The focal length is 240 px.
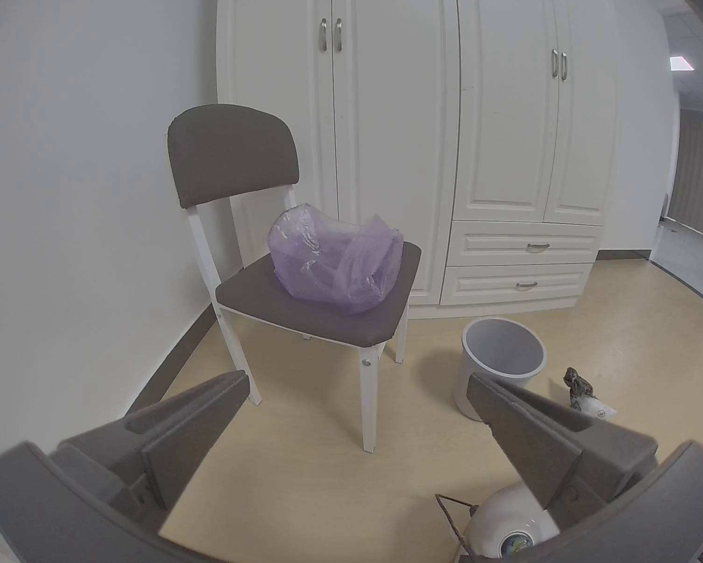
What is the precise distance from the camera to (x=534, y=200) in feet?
2.399

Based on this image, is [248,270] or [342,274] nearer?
[342,274]

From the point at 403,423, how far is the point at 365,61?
3.501 ft

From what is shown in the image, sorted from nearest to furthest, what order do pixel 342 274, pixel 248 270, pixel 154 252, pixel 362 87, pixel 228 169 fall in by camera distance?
pixel 342 274 < pixel 228 169 < pixel 248 270 < pixel 362 87 < pixel 154 252

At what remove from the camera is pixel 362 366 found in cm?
40.0

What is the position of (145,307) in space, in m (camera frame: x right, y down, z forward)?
(-0.672, 0.100, 0.647)

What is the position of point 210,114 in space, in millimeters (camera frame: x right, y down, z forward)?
(-287, -328, 376)

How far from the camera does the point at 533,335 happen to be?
22.30 inches

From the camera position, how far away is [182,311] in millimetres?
830

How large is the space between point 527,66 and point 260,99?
901mm

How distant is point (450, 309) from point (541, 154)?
0.711 meters

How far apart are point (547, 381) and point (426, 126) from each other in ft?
3.128

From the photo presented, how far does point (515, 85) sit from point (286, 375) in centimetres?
125.1

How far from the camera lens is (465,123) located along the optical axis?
2.047ft

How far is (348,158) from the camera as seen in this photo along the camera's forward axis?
0.707 m

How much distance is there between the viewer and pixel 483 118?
1.999 feet

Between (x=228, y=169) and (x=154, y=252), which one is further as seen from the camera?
(x=154, y=252)

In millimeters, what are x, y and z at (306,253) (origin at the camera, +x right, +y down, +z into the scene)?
(-85, -52, 445)

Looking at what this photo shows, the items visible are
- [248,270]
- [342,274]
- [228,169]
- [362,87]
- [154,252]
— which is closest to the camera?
[342,274]

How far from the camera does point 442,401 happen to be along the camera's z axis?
26.85 inches

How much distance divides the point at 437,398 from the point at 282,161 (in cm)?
83.5

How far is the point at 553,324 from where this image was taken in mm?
900
